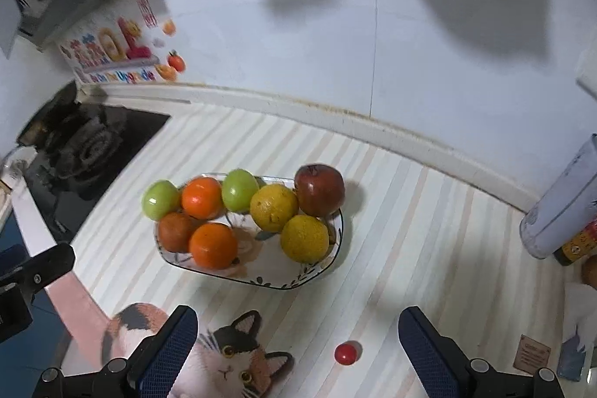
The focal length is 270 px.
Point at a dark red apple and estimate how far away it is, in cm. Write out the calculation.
Position in the image: (319, 189)
Endpoints: (319, 164), (319, 217)
Apparent size = 217 - 164 = 53 px
True size ~ 6.4 cm
Depth = focal length * true size / apparent size = 270 * 6.4 / 53 = 32.6 cm
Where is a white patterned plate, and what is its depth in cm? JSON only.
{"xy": [316, 272], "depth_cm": 32.0}
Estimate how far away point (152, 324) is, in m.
0.34
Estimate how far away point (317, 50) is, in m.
0.34
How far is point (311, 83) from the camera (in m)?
0.40
